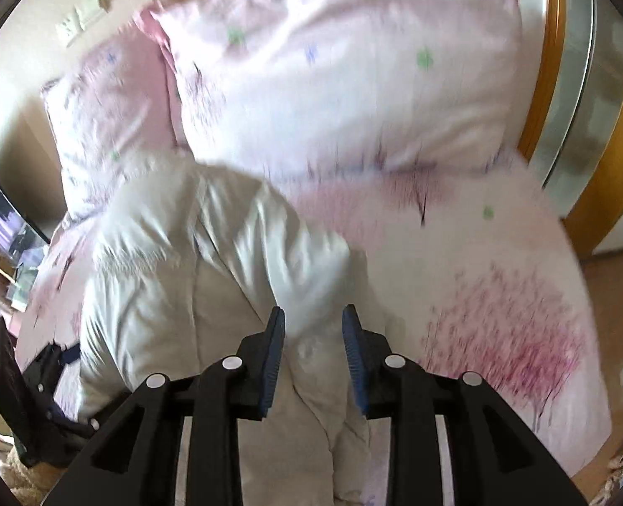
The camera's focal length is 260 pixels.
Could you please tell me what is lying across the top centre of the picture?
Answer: It is a pale pillow with a printed pattern.
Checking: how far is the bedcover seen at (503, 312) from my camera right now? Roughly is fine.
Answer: 222mm
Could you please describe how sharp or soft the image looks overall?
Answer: The image looks somewhat soft and slightly blurry rather than crisp.
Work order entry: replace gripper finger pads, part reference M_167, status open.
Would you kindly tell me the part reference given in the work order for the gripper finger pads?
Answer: M_167
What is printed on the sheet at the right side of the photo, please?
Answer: A pink tree design
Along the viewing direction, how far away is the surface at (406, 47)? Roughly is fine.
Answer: 215mm
